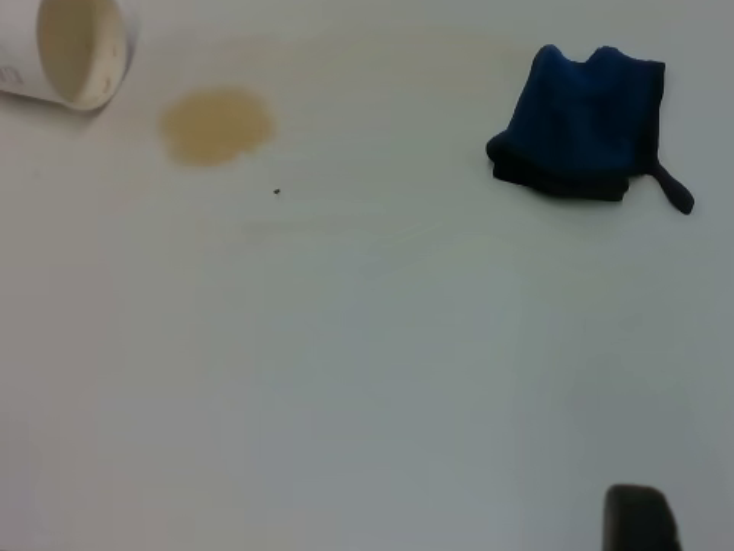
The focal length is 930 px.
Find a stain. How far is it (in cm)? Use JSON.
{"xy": [218, 122], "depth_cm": 62.7}
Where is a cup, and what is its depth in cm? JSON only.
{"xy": [69, 38], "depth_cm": 61.8}
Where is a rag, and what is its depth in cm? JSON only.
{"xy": [583, 125], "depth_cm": 60.8}
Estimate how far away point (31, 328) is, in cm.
54.4
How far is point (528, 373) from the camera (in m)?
0.526
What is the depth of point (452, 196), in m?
0.593
